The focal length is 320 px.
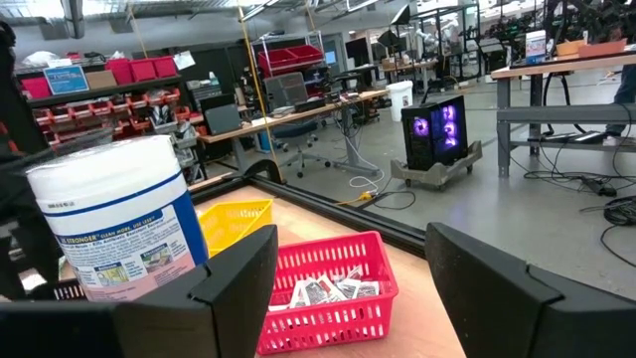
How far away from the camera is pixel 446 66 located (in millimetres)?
4527

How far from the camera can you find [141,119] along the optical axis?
1.875 meters

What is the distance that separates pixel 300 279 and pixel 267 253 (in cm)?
31.8

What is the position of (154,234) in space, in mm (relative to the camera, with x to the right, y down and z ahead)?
(-120, 39, 234)

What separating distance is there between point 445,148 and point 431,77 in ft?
7.940

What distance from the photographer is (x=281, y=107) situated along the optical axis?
8.827 feet

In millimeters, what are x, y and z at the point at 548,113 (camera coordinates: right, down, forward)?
(1287, -377, 1789)

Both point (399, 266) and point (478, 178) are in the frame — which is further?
point (478, 178)

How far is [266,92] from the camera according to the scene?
2802mm

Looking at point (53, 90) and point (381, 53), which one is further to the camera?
point (381, 53)

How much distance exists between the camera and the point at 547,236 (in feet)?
5.495

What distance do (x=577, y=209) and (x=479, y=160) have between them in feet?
3.391

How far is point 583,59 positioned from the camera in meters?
1.436

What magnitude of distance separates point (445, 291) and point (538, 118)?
216.8cm

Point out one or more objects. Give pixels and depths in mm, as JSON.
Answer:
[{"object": "red tray", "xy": [327, 288], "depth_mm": 363}]

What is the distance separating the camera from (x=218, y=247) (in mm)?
535

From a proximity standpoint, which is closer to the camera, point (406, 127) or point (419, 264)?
point (419, 264)

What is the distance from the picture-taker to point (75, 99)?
1.654 metres
